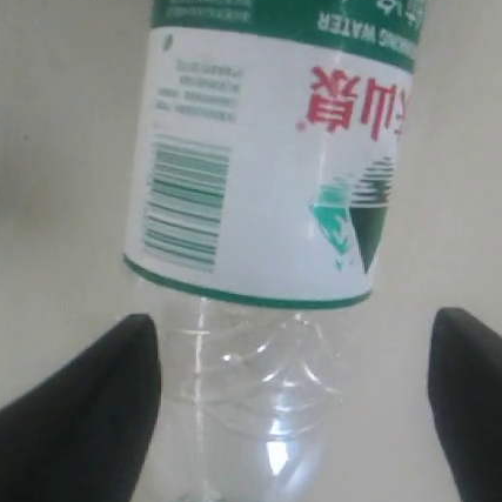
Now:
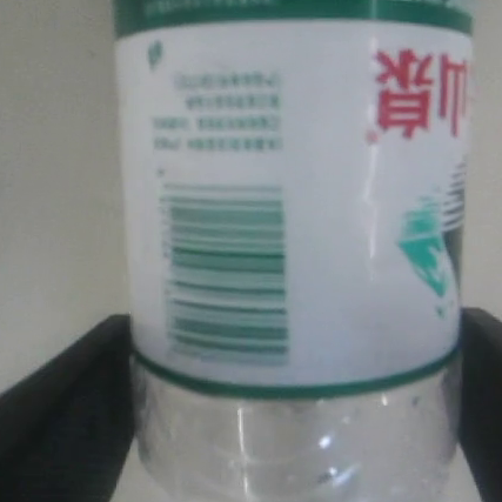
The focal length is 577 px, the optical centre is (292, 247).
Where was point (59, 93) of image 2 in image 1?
[128, 99]
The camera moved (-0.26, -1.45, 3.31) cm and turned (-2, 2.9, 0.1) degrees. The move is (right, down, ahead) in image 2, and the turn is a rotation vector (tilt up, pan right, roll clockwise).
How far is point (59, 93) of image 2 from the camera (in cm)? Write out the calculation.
In image 1: (128, 99)
Lens distortion: small
Without the rotation = (128, 99) rotated by (2, -2.9, -0.1) degrees = (94, 75)
Disparity in x = 94 − 59 = 35 px
Pixels from centre = 94 − 292 = -198 px
Depth = (focal length × move right − pixels from centre × move ahead) / disparity = (577 × (-0.26) − (-198) × 3.31) / 35 = (-150.02 − (-655.38)) / 35 = 505.36 / 35 = 14.4 cm
